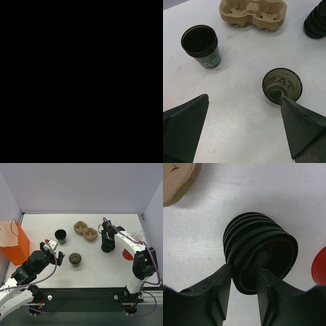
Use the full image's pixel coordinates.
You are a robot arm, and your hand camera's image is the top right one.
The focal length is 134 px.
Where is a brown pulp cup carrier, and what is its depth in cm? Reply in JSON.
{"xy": [254, 13], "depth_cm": 42.2}
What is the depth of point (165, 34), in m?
0.482
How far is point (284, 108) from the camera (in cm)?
13.5
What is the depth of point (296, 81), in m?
0.308
